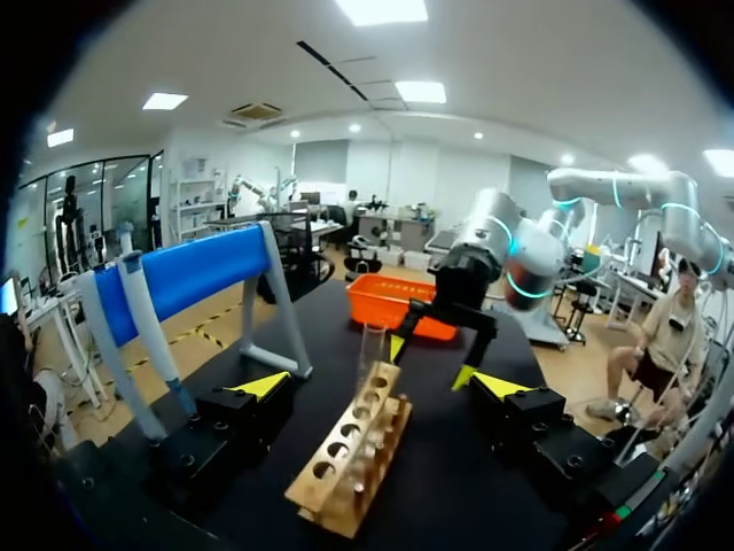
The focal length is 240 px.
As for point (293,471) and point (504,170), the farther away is point (504,170).
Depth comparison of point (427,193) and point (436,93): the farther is point (427,193).
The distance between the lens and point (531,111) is 2.14 m.
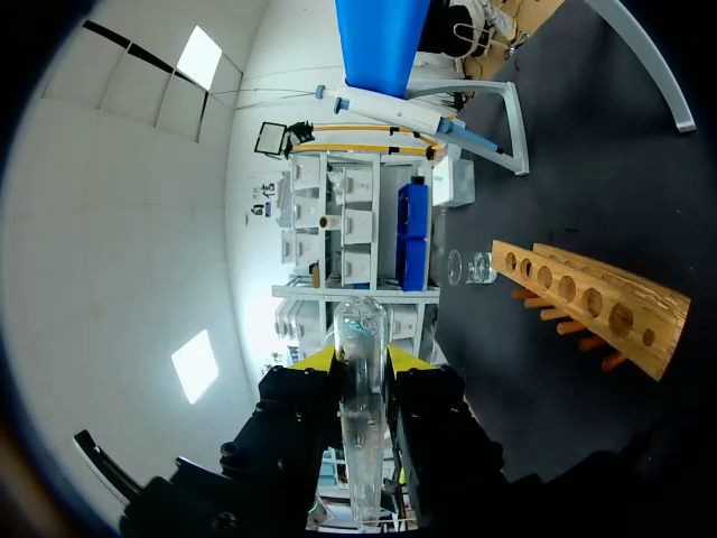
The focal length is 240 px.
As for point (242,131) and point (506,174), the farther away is point (242,131).
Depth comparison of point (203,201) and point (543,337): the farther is point (203,201).
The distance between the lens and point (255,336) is 2.65 m.
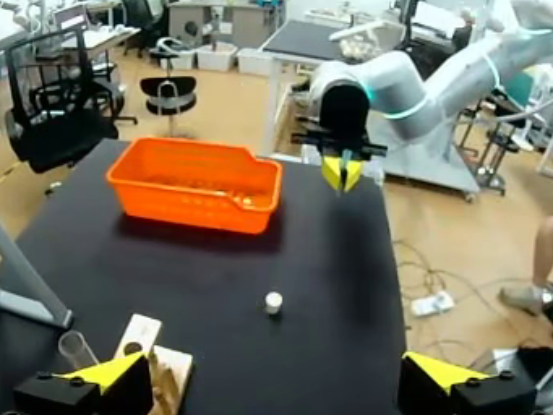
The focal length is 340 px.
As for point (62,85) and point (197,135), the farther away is point (197,135).
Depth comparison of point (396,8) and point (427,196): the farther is point (396,8).
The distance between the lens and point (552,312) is 1.42 m.
